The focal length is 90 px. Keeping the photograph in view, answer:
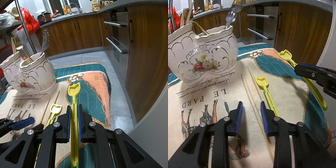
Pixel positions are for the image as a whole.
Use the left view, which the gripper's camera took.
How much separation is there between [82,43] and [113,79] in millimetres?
949

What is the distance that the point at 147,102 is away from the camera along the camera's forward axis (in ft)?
1.152

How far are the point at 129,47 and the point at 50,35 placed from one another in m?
1.419

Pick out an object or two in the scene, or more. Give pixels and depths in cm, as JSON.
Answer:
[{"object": "yellow tulip-headed plastic utensil", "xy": [55, 108], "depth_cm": 18.4}, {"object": "printed mat", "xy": [88, 78], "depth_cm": 23.8}, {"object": "white flowered ceramic holder", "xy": [33, 77], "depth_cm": 18.4}, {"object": "gold fork", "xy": [18, 44], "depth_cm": 19.3}, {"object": "silver fork", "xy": [45, 41], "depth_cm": 18.2}]

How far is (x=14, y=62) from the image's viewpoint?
0.579 ft

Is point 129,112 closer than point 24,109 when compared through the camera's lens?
No

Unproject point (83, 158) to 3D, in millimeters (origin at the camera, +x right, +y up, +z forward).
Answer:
(3, -118, 98)

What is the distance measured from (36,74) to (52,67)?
0.165 feet

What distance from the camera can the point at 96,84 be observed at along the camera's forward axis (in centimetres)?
21.7

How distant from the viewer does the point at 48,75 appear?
210mm

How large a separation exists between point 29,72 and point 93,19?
1.484 metres

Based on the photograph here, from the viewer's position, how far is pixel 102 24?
1.047 meters

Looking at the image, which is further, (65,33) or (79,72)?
(65,33)

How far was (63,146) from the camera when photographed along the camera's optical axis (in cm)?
11.8

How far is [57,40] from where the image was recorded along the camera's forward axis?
1405mm

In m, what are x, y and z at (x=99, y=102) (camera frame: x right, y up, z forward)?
(0.034, -0.039, 0.177)

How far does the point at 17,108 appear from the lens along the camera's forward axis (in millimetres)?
197

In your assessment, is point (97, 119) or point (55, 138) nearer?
point (55, 138)
